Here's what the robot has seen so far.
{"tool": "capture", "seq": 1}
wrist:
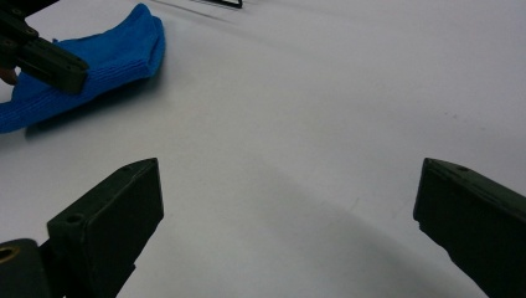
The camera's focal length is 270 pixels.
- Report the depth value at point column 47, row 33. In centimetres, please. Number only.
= 40.3
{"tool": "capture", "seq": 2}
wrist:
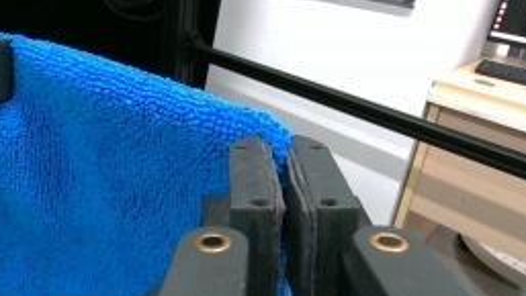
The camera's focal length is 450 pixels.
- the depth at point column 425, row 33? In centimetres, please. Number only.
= 120.8
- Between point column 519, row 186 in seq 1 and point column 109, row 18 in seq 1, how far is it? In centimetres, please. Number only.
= 47.2
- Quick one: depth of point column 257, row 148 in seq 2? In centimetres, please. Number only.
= 10.2
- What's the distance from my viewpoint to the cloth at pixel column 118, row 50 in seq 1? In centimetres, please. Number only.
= 27.6
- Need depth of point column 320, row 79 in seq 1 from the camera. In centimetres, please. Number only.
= 20.4
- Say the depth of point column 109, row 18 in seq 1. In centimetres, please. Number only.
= 38.2
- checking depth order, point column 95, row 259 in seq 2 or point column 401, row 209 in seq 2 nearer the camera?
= point column 95, row 259 in seq 2
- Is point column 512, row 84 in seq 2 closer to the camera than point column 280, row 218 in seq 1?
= Nope
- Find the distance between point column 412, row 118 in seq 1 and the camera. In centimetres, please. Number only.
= 16.4
